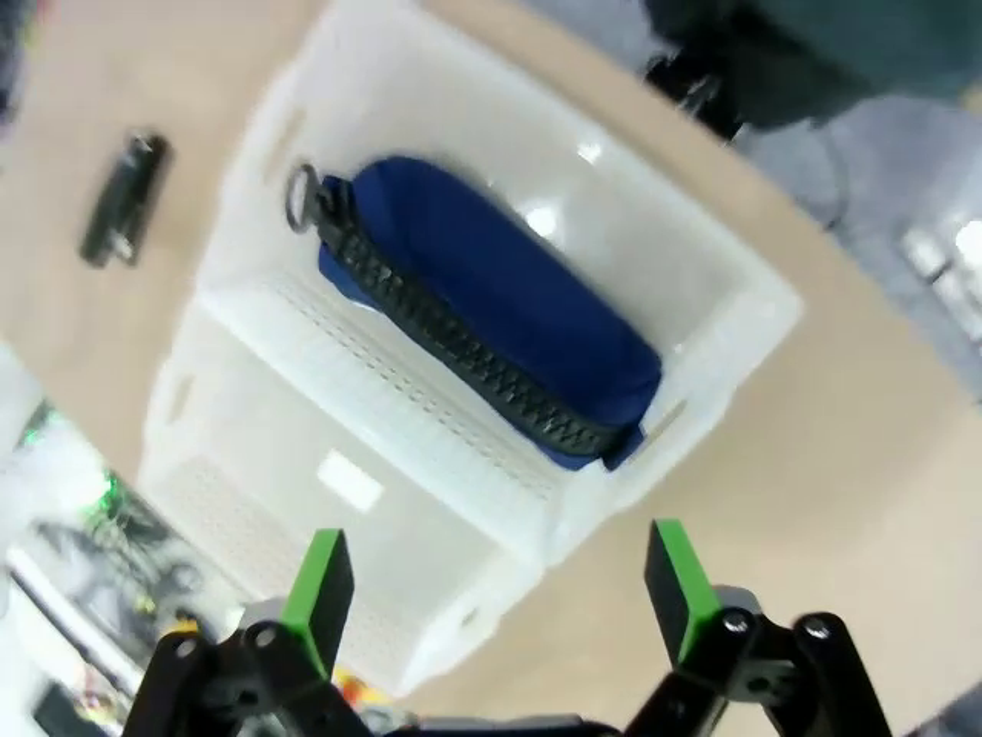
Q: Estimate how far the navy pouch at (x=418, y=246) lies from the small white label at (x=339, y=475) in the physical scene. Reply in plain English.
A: distance from the small white label at (x=339, y=475) to the navy pouch at (x=418, y=246) is roughly 23.4 cm
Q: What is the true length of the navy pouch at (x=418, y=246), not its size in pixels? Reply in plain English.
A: At its longest, the navy pouch at (x=418, y=246) measures roughly 20.7 cm.
